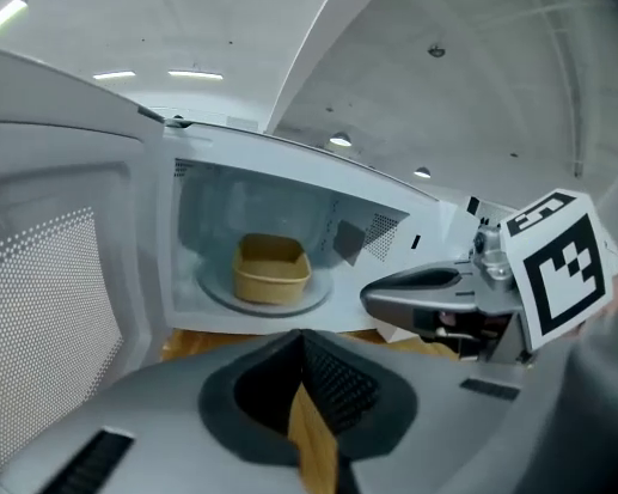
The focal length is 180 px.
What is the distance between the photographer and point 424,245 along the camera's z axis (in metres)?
0.242

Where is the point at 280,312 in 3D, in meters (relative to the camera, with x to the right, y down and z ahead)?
(-0.037, 0.088, 0.231)

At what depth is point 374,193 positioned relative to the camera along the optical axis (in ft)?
0.627

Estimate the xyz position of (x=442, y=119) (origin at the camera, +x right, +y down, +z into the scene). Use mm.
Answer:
(3099, -2856, 3059)

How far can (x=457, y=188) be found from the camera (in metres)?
4.768

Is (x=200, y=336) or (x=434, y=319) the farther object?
(x=200, y=336)

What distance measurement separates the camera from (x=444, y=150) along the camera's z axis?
439.1cm

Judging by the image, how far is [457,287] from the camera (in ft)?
0.372

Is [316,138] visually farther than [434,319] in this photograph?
Yes

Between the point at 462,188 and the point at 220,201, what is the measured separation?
6.801m

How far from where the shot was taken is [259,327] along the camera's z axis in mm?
220

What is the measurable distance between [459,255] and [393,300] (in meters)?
0.199

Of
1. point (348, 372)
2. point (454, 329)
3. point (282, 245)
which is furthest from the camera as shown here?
point (282, 245)

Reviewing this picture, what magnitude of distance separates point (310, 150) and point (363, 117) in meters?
5.570

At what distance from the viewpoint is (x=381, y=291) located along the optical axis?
152 millimetres

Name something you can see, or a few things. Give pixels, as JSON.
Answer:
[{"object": "tan food container", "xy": [269, 268]}]

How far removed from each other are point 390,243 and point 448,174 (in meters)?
6.879

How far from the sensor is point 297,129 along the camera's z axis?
555.9 centimetres
